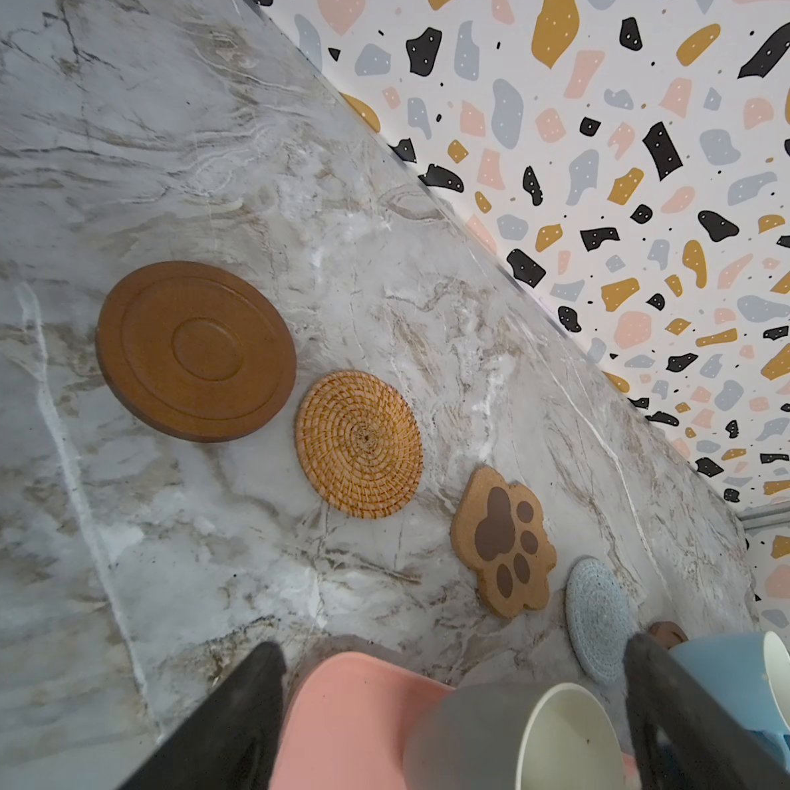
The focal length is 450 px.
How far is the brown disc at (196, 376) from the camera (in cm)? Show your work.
Physical size ≈ 10.8 cm
Edge pixels: (196, 263), (196, 440)
Apparent size = 440 - 263 = 177 px
Distance = focal length · physical size / apparent size = 450 · 10.8 / 177 = 27.5 cm
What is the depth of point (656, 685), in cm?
7.8
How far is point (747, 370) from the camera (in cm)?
64.4
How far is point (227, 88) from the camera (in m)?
0.366
